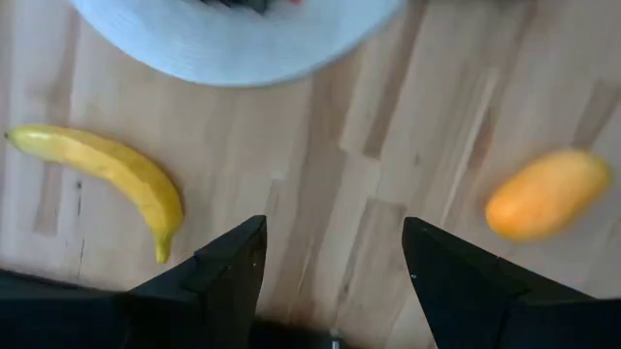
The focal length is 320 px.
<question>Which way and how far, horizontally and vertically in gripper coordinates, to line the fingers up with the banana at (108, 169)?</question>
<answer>19.9 cm to the left, 3.6 cm down</answer>
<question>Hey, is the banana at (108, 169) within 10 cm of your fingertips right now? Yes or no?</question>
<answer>No</answer>
